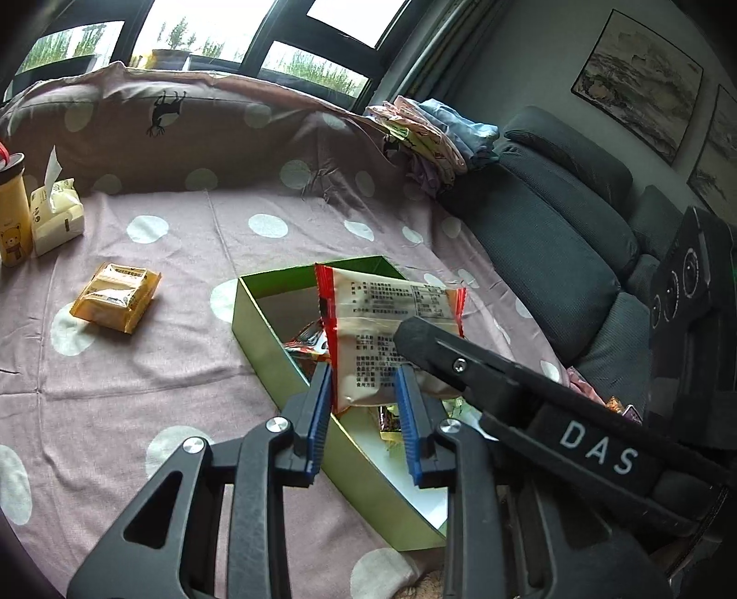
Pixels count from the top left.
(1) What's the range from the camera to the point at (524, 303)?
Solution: Its depth is about 697 millimetres.
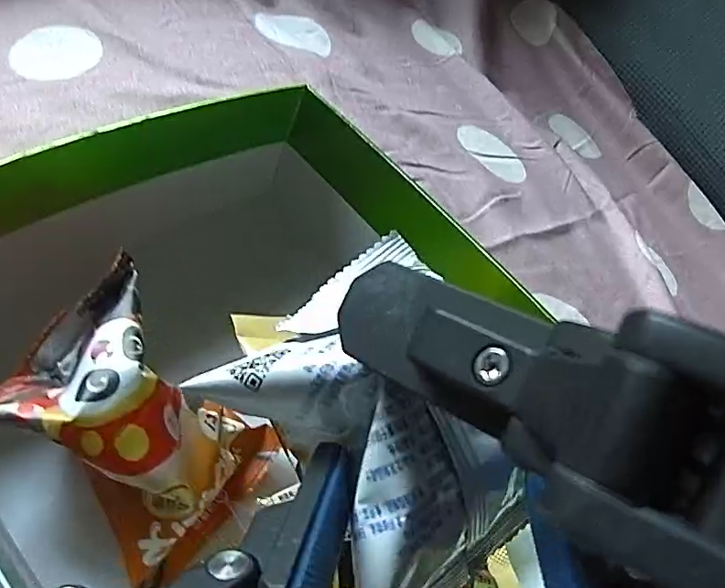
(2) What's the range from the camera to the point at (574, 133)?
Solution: Its depth is about 576 millimetres.
